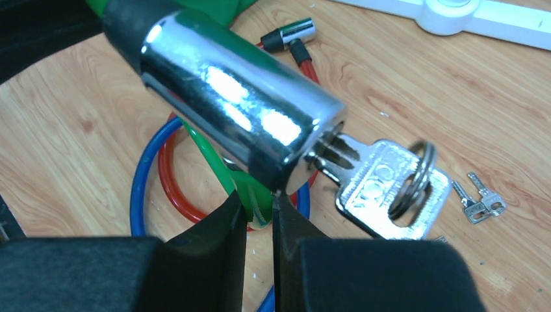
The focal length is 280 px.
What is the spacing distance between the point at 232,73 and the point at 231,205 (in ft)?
0.163

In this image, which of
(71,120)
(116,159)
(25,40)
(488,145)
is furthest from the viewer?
(71,120)

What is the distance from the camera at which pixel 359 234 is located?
0.257 meters

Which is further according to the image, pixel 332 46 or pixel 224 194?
pixel 332 46

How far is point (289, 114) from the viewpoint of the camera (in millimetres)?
89

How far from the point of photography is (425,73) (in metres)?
0.301

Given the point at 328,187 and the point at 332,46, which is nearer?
the point at 328,187

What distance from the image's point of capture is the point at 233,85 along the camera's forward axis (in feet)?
0.296

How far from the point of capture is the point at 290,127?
0.089 m

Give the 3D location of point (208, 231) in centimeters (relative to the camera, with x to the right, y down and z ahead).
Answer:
(-1.9, 2.3, 8.4)

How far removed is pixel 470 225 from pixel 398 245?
0.277 m

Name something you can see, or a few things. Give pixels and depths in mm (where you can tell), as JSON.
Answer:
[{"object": "chrome lock cylinder", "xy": [240, 104], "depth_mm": 91}, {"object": "key", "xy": [383, 188]}]

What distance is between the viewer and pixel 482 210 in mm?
250

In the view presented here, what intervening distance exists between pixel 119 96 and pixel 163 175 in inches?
4.87

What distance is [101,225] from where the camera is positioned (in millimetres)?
282

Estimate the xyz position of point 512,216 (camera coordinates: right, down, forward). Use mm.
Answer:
(216, 56, 249)

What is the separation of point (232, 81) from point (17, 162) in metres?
0.357

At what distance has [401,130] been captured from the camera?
0.283 meters
